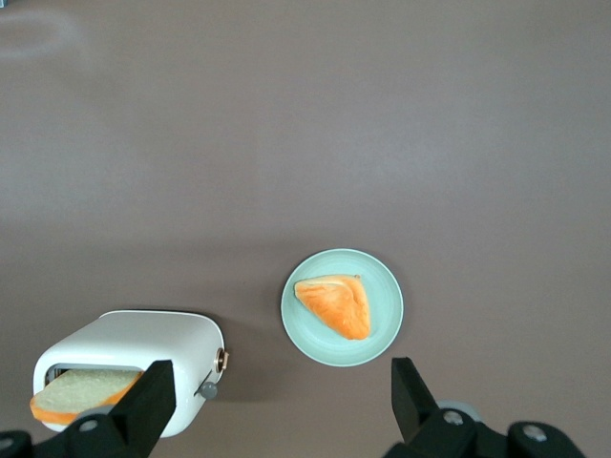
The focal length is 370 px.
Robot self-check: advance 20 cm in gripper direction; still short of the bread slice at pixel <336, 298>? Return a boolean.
True
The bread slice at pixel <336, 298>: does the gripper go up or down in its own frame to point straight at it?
Down
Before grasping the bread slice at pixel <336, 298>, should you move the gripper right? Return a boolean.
True
